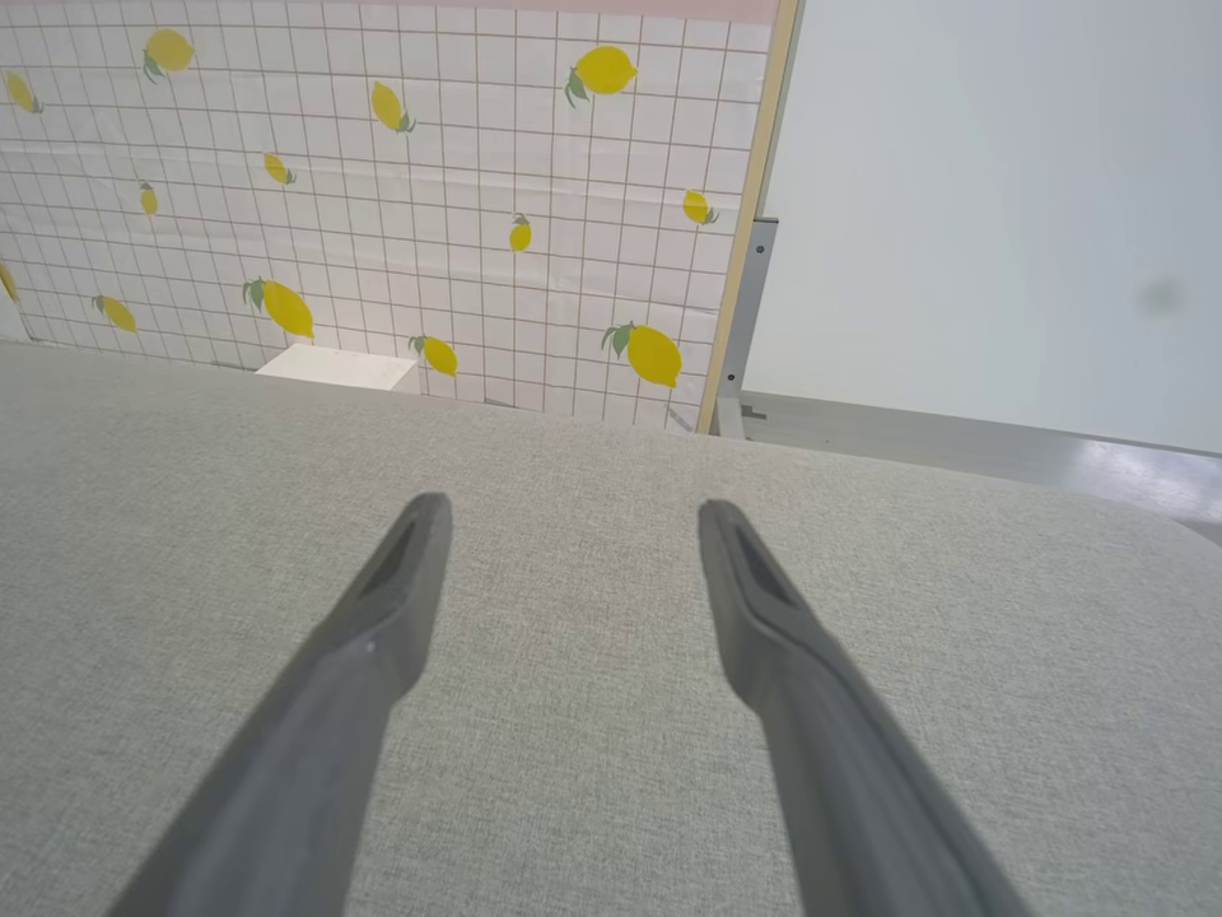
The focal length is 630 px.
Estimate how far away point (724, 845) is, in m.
0.210
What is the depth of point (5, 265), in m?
1.075
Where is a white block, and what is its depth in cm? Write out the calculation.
Pixel: (362, 367)
Edge pixels: (276, 359), (419, 378)
Span in the image = √((419 - 276)² + (378 - 359)²) = 144 px
Real span ≈ 23.3 cm
Distance = focal length × real span / span in the image = 630 × 23.3 / 144 = 101.9 cm
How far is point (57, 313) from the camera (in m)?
1.112
